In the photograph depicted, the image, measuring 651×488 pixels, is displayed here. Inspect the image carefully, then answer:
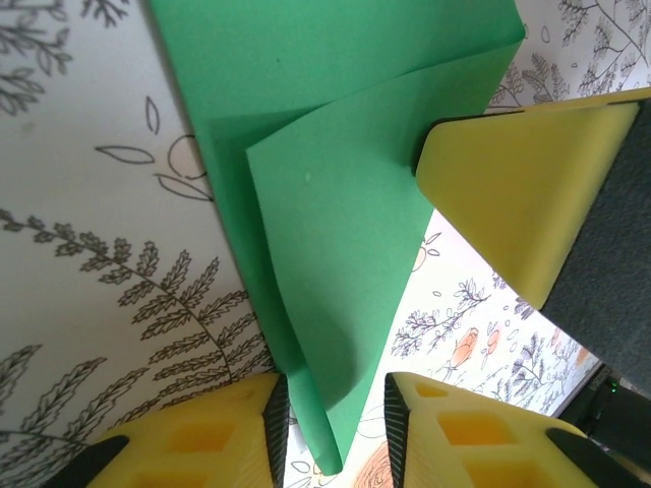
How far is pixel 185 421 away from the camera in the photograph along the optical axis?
0.07 meters

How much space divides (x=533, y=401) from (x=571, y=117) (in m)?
0.26

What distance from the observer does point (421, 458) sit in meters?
0.06

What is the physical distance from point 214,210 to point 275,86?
0.02 m

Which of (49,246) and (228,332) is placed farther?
(228,332)

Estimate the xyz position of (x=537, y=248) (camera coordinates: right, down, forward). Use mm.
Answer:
(36, 1, 67)

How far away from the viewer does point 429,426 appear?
6.5cm

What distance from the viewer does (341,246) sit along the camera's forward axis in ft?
0.30

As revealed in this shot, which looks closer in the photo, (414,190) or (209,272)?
(209,272)

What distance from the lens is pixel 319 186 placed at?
0.08 metres

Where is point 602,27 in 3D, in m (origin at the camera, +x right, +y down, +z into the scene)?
(0.103, -0.082, 0.148)

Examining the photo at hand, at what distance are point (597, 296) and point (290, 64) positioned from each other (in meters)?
0.07

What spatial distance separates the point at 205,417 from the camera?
0.232ft

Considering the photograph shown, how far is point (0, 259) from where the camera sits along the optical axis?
0.05 meters

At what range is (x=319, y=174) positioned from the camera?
0.262 ft

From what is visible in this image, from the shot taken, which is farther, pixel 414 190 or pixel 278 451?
pixel 414 190

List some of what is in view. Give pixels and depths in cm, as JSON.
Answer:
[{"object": "plane", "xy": [336, 202], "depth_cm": 8.5}]

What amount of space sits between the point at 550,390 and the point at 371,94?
11.71 inches
